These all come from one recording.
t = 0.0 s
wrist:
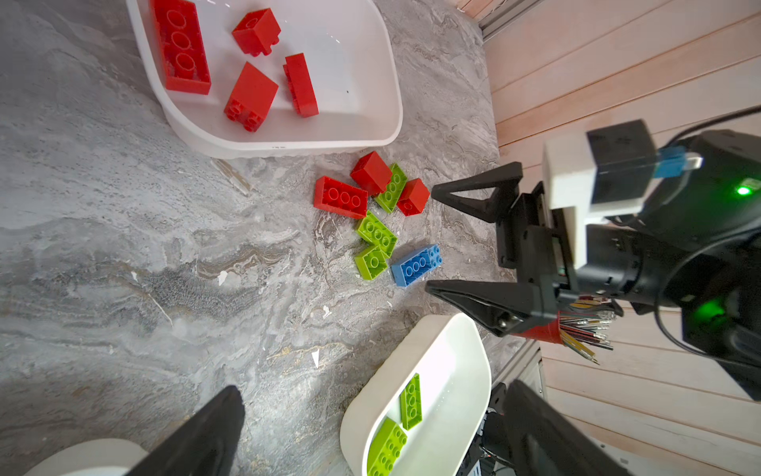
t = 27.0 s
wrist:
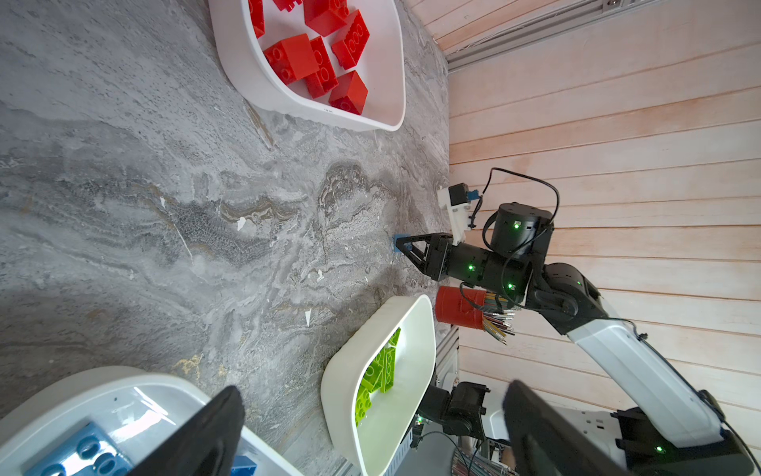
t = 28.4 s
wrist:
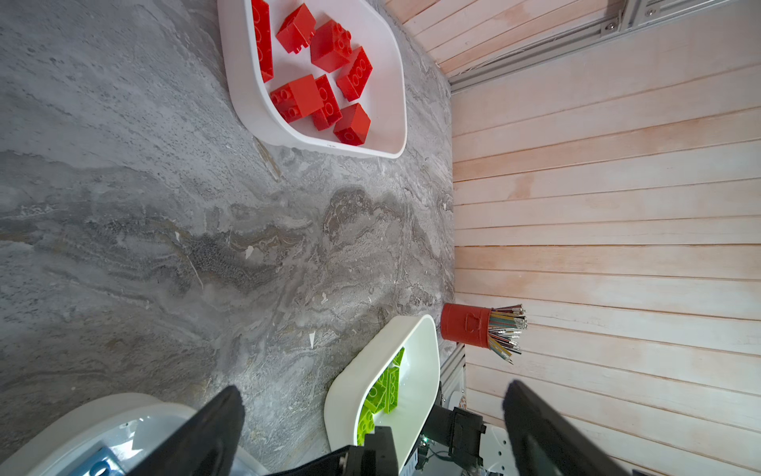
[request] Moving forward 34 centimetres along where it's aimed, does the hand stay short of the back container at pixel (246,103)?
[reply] No.
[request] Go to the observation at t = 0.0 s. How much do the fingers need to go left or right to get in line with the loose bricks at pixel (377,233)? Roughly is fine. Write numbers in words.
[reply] One centimetre to the right.
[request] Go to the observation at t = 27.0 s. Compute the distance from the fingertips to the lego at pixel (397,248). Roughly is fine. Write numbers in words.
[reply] Forty-two centimetres.
